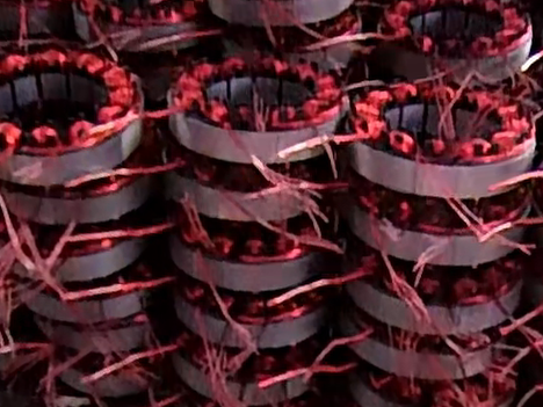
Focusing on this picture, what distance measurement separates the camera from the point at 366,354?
0.406 metres

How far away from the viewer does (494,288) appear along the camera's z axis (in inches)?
14.73

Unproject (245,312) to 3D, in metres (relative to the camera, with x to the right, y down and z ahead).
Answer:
(-0.013, 0.054, 0.405)

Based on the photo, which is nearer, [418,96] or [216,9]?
[418,96]

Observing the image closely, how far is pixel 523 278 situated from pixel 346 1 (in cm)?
19.1

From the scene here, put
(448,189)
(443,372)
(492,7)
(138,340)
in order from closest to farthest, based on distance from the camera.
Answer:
(448,189) < (443,372) < (138,340) < (492,7)

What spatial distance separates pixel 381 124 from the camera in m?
0.370

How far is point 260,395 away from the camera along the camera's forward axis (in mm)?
408

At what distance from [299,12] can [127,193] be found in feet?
0.464

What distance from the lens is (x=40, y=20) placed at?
0.508 m

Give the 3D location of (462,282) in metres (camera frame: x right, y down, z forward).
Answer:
(0.087, 0.036, 0.371)

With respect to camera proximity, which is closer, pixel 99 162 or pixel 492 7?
pixel 99 162

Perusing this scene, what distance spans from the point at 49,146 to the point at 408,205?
6.43 inches

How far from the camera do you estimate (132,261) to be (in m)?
0.426

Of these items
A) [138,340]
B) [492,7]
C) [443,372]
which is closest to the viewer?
[443,372]

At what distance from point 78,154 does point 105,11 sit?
5.65 inches

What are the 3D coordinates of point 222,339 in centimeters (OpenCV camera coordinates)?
(-2.4, 6.7, 40.0)

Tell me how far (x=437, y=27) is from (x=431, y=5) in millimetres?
14

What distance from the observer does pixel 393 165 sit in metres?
0.364

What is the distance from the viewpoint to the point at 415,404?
0.402 m

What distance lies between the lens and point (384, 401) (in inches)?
16.13

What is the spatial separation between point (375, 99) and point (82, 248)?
0.533 feet

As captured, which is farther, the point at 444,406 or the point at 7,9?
the point at 7,9
